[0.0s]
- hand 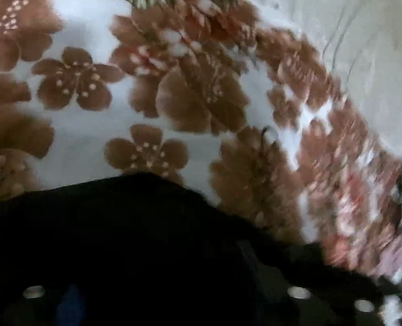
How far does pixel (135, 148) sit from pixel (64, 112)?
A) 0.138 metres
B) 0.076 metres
B) 0.076 metres

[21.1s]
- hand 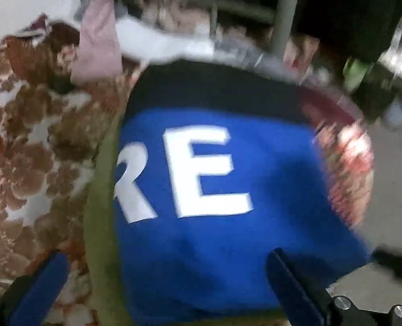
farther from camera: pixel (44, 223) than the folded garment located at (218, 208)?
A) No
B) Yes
B) Yes

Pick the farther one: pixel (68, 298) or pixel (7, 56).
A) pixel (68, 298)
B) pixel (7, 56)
B) pixel (7, 56)

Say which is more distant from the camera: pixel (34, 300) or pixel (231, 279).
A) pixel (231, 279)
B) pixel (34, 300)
A) pixel (231, 279)

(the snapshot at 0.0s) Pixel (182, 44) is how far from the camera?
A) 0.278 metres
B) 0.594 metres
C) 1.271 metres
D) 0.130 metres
A) 0.278 metres

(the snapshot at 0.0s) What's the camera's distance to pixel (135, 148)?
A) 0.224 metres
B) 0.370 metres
A) 0.224 metres

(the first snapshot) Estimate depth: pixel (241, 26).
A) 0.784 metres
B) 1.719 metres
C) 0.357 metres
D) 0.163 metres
C) 0.357 metres

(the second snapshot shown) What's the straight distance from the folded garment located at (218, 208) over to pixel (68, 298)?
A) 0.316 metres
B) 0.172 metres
A) 0.316 metres

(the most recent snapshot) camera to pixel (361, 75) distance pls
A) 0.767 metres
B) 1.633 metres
B) 1.633 metres

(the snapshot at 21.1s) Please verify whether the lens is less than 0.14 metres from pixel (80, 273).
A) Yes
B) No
B) No

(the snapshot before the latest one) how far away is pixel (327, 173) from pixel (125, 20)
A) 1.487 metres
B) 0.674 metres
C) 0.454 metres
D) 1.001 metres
C) 0.454 metres

